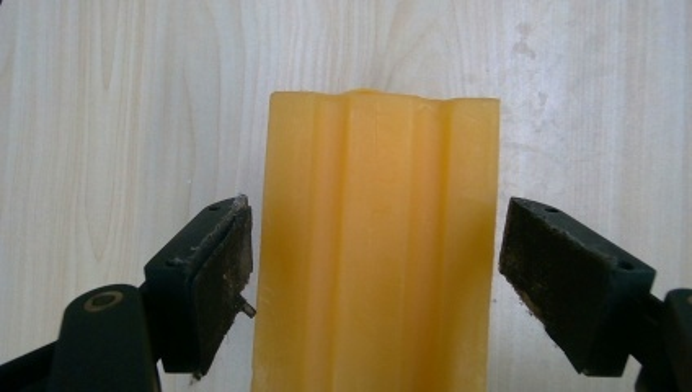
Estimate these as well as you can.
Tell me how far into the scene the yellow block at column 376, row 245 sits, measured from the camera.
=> 0.106 m
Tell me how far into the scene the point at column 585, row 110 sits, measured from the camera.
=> 0.184 m
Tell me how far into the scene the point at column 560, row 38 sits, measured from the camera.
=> 0.187 m
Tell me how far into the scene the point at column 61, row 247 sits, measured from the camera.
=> 0.205 m
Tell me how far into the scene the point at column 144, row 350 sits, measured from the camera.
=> 0.052 m
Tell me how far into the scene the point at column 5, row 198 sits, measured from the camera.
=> 0.209 m
